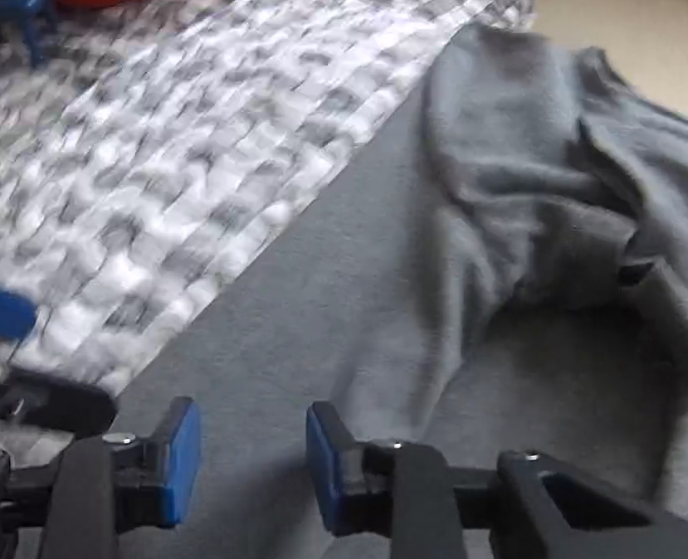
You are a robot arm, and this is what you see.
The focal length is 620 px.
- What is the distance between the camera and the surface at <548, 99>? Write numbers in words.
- Twenty-eight centimetres
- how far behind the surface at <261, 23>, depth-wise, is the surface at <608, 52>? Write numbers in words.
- Eighty-one centimetres
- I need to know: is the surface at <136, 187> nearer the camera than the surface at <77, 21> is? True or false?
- True
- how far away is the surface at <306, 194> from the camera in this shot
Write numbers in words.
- Twenty-seven centimetres
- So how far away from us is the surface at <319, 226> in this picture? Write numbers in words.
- Twenty-four centimetres
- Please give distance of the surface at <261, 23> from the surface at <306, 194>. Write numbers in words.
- Twenty centimetres
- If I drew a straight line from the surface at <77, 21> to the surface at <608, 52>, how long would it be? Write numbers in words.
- One hundred fifteen centimetres
